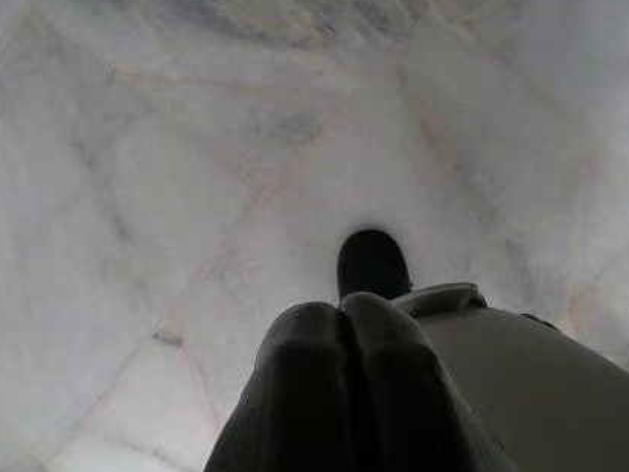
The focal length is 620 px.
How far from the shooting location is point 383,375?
2.70 inches

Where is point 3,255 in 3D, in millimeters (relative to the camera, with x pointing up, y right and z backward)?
(-20, -332, -643)

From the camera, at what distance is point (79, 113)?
2.091 ft

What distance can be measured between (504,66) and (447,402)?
604 mm

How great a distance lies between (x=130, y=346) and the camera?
2.088 ft

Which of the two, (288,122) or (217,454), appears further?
(288,122)

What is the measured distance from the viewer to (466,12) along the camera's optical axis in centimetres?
61.9

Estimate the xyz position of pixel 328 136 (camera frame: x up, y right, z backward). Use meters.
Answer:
(0.099, 0.013, -0.624)

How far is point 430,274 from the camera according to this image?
2.032 ft

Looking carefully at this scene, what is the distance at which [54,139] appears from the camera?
25.16 inches

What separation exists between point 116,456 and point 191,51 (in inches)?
16.96

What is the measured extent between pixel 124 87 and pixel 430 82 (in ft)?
1.01

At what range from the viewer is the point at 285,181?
0.63m

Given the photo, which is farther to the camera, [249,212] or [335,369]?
[249,212]

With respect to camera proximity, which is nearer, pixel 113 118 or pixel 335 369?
pixel 335 369

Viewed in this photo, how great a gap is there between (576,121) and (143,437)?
543 millimetres

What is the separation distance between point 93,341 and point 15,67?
0.973 feet

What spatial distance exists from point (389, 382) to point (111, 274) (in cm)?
61.2

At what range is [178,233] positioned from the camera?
0.63 meters

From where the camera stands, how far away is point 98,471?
2.093ft

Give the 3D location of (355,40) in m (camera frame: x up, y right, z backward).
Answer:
(0.192, 0.039, -0.623)
